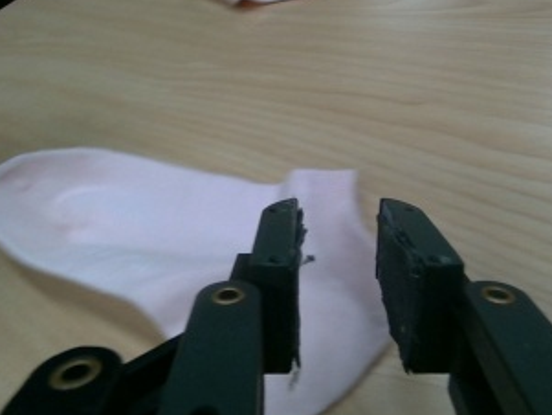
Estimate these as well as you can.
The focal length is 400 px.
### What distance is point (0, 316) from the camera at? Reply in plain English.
Roughly 17.9 centimetres from the viewpoint.

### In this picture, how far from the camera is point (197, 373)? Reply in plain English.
About 5.5 centimetres.

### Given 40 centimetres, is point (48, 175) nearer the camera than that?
Yes.

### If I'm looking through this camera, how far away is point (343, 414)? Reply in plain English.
Close to 11.7 centimetres.

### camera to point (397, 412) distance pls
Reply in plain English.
It's roughly 11.3 centimetres from the lens.

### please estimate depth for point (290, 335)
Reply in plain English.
About 7.8 centimetres.

